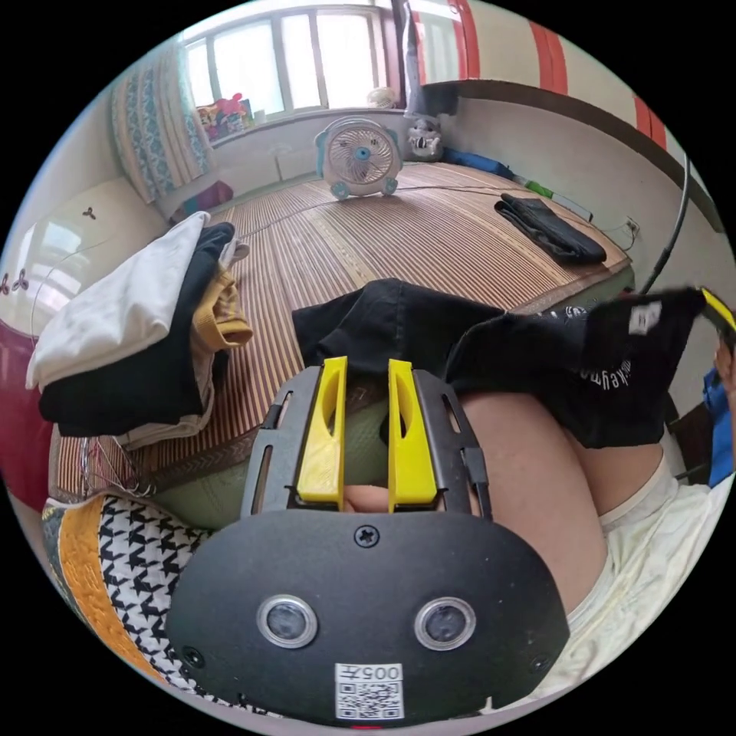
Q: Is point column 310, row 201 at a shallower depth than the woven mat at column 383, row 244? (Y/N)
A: N
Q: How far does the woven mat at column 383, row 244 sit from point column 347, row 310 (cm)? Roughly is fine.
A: ~28 centimetres
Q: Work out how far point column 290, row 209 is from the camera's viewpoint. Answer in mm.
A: It's 723 millimetres away.
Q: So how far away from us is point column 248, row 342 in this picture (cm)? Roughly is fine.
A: Roughly 35 centimetres.
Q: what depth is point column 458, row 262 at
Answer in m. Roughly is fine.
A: It's 0.44 metres away.
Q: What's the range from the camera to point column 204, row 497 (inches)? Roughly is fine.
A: Looks like 9 inches.
